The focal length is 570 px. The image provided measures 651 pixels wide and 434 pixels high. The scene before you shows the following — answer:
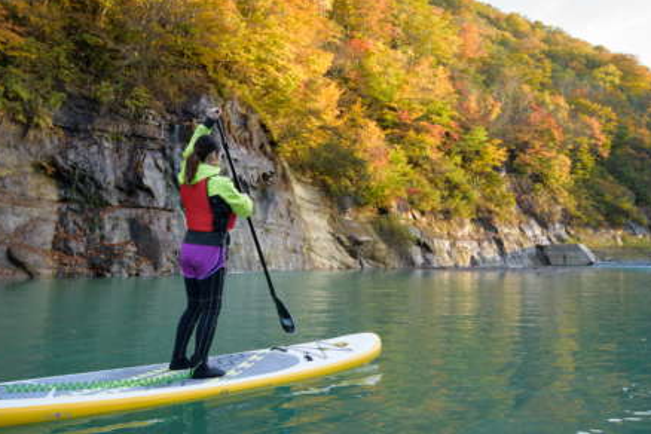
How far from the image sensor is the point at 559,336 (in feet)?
24.7

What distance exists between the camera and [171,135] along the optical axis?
68.1 ft

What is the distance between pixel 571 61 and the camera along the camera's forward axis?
227 ft

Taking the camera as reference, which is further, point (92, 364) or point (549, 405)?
point (92, 364)

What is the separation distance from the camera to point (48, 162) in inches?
696

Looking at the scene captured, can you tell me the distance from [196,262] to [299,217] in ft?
65.8

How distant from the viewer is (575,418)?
4102mm

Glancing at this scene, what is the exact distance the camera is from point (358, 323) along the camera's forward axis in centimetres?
882

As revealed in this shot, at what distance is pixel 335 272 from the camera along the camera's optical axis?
2314 centimetres

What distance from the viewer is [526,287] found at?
15.8 meters

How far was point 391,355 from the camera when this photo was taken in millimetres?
6370

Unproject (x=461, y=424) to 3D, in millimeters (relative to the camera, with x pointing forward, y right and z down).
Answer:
(3998, 954, 1437)

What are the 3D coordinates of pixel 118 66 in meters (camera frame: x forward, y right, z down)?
(20.12, -7.12, -5.25)

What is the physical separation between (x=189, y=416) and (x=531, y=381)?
9.76 ft

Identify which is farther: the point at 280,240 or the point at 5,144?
the point at 280,240

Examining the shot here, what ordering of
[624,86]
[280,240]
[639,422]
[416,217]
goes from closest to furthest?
1. [639,422]
2. [280,240]
3. [416,217]
4. [624,86]

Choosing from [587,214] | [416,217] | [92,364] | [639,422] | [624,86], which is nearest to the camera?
[639,422]

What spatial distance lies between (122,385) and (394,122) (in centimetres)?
2926

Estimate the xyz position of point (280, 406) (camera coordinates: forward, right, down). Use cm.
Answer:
(458, -34, 146)

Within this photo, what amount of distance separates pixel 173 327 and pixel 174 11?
1567 centimetres

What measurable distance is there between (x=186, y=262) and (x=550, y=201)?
37752 mm

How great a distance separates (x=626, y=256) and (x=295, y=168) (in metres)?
24.2

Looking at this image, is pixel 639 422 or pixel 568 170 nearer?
pixel 639 422
